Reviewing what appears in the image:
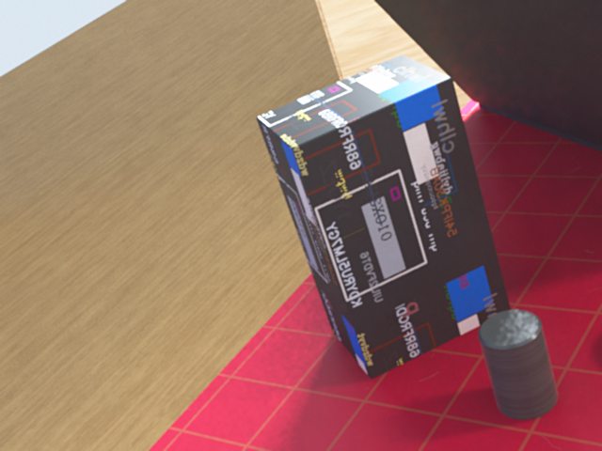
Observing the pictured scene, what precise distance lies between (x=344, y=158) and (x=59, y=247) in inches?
102.88

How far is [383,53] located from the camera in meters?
1.93

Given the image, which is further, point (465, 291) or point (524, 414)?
point (465, 291)

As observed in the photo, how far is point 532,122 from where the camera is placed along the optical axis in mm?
845

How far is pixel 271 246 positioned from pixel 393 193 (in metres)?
2.07

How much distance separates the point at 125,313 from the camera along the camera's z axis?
2565 millimetres

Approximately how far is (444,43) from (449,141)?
0.858 ft

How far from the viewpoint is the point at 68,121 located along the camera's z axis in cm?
413.4

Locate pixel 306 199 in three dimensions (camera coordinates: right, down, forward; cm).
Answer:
(0.3, -1.5, 56.6)

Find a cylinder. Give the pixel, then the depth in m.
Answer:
[518,364], 0.525 m

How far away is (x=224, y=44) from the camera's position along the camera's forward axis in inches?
173.74

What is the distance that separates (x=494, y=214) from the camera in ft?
2.45

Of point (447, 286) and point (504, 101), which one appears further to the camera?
point (504, 101)

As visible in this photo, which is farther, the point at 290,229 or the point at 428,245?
the point at 290,229

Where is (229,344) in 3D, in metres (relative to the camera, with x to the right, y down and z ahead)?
(-0.164, 0.275, 2.287)

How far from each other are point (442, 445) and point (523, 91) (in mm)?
341

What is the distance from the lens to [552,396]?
54.3 cm

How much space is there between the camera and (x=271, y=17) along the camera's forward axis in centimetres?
456.2
